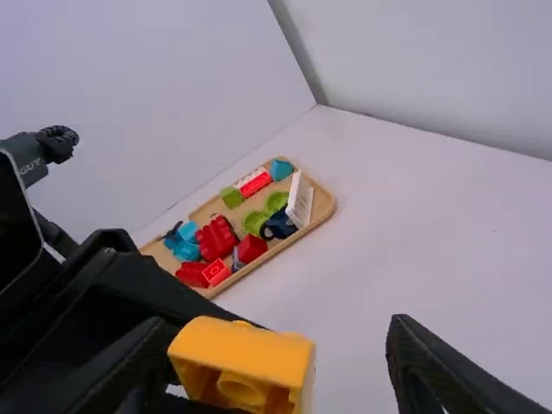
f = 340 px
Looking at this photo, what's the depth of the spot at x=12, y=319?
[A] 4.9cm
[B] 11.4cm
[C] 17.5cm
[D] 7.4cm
B

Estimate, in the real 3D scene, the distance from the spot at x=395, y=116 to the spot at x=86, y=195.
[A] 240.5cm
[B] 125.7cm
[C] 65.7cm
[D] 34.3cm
C

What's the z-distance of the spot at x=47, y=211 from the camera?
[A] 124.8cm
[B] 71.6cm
B

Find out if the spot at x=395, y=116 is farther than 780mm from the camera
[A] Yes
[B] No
B

